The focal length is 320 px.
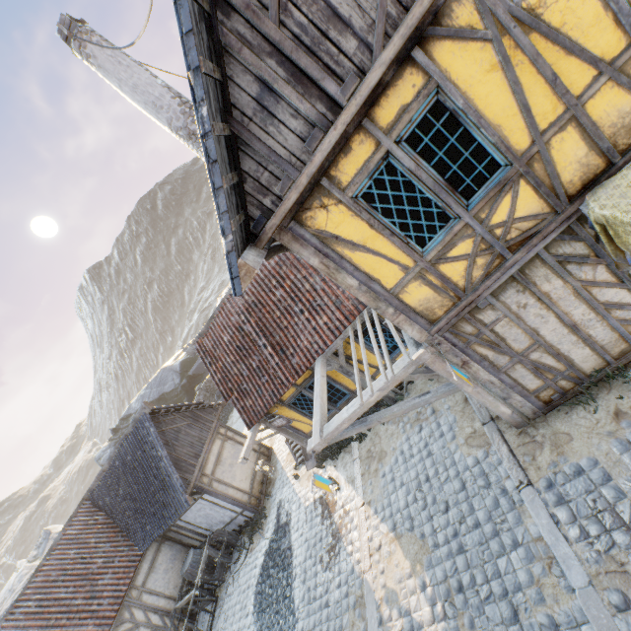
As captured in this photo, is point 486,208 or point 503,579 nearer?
point 486,208

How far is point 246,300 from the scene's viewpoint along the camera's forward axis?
33.2 feet

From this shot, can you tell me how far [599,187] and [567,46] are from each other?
62.2 inches

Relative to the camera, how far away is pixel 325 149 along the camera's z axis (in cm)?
353

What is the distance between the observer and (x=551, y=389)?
562cm

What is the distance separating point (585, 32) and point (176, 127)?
26.3 ft

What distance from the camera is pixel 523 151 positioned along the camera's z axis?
12.3 ft

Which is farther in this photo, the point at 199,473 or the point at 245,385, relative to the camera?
the point at 199,473

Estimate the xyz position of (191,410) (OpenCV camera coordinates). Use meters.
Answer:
(-5.48, 4.22, 13.98)

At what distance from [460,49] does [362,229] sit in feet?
6.83

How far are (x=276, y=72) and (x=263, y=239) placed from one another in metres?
1.73

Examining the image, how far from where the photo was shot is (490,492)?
5922 mm

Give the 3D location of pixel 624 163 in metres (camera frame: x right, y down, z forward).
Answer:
(3.68, -1.82, 3.76)

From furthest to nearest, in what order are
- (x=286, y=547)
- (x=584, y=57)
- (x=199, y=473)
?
(x=199, y=473) > (x=286, y=547) > (x=584, y=57)

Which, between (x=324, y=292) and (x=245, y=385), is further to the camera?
(x=245, y=385)

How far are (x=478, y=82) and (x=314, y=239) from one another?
2.50m

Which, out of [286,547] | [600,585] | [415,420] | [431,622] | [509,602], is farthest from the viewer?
[286,547]

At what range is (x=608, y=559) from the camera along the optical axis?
4.22m

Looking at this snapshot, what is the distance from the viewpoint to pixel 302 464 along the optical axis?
39.8ft

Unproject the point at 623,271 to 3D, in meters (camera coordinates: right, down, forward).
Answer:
(4.37, -0.62, 4.47)

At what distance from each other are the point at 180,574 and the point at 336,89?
1691cm

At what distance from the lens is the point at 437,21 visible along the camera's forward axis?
321cm

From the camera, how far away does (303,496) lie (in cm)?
1091
